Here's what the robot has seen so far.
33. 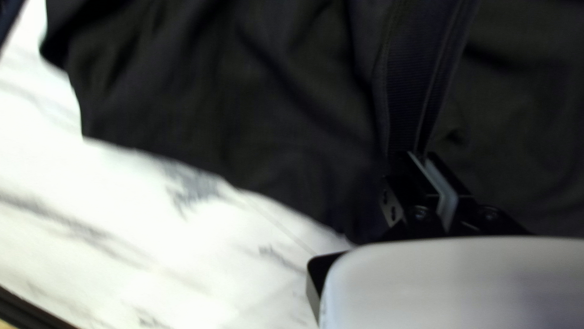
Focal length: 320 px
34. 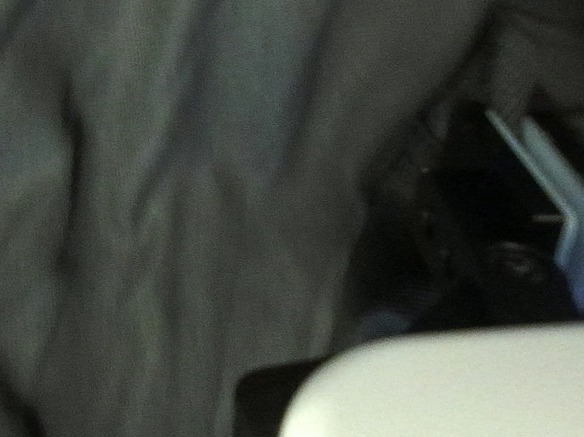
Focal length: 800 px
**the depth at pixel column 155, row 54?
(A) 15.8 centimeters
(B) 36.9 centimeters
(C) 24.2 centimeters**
(A) 15.8 centimeters

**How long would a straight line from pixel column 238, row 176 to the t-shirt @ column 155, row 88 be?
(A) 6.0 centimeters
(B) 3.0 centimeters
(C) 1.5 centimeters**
(B) 3.0 centimeters

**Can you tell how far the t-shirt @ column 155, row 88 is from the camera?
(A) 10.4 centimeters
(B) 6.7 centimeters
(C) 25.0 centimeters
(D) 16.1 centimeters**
(D) 16.1 centimeters

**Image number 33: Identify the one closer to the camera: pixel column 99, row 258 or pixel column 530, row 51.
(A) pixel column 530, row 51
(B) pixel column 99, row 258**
(A) pixel column 530, row 51

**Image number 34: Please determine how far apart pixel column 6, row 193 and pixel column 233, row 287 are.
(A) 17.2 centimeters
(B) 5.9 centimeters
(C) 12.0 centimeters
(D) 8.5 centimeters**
(B) 5.9 centimeters

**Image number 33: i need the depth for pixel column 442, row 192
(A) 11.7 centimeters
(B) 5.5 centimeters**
(A) 11.7 centimeters

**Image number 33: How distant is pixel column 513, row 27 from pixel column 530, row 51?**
1.9 centimeters

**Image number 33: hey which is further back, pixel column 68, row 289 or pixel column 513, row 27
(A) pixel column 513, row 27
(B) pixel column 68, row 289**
(B) pixel column 68, row 289

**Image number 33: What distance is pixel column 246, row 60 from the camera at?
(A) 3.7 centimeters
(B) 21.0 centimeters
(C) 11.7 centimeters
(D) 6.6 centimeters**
(B) 21.0 centimeters

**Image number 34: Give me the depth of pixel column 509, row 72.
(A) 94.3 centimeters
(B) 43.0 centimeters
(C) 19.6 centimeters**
(C) 19.6 centimeters

